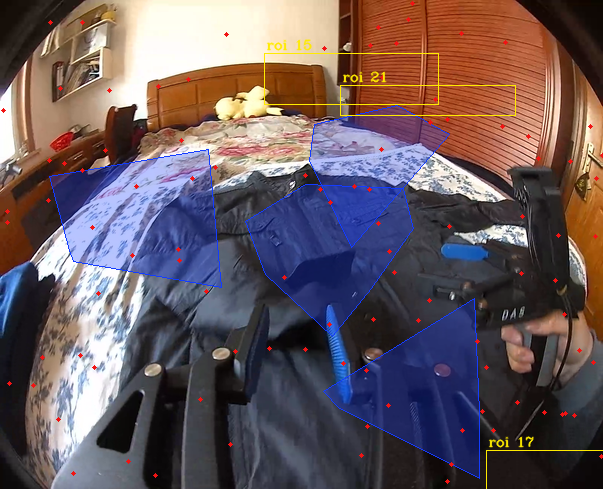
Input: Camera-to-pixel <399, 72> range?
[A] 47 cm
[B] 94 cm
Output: [B]
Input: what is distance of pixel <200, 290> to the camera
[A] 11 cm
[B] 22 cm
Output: [B]
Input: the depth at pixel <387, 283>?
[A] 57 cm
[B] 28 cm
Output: [B]
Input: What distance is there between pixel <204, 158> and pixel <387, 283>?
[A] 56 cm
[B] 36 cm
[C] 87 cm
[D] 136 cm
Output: [C]
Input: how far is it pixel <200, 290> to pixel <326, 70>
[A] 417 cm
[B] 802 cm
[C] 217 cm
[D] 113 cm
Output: [C]
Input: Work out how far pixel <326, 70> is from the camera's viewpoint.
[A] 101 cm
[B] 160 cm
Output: [B]
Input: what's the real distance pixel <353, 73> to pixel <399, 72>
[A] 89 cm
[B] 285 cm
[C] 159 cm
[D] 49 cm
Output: [D]
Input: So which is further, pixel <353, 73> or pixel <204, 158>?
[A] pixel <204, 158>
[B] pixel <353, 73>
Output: [B]
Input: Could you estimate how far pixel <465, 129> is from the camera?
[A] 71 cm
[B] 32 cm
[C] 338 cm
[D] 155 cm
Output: [A]
